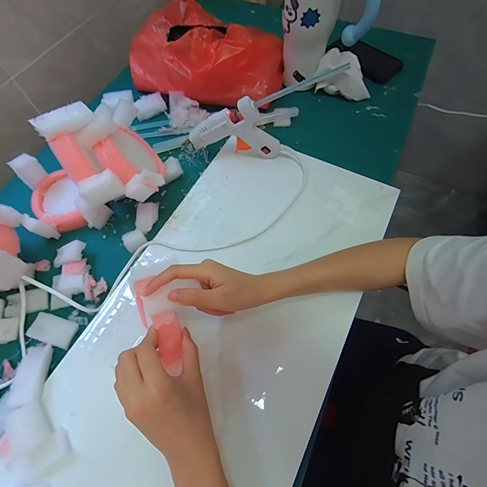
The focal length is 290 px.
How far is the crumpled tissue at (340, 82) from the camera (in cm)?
54.6
